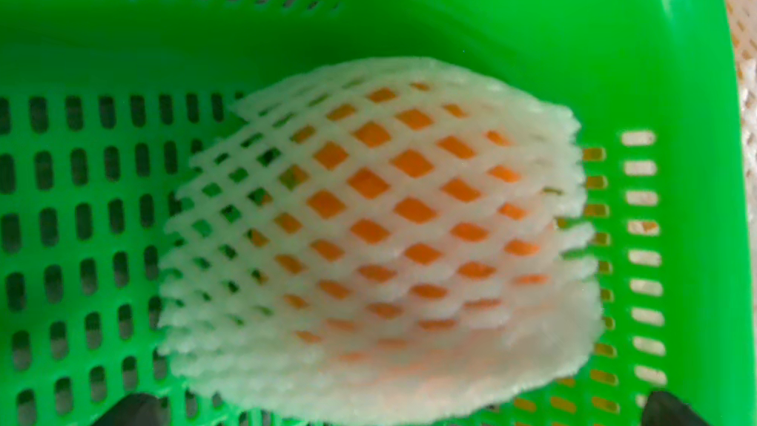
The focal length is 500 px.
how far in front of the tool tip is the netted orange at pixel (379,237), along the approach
Approx. 2.2 cm.
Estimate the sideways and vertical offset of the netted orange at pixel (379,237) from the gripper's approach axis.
0.2 cm left; 2.5 cm up.
